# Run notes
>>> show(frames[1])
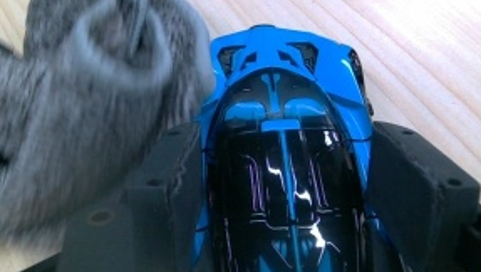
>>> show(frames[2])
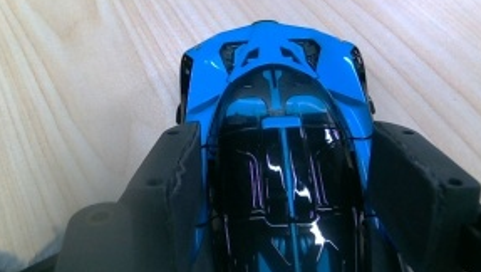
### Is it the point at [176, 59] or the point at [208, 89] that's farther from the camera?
Probably the point at [176, 59].

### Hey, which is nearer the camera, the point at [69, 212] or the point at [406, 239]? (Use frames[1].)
Closer: the point at [406, 239]

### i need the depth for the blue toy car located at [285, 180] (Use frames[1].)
It's about 9.6 centimetres away.

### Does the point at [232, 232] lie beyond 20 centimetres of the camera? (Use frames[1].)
No

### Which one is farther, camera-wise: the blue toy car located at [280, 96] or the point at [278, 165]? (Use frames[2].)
I think the blue toy car located at [280, 96].

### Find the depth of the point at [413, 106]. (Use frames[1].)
Roughly 14.7 centimetres from the viewpoint.

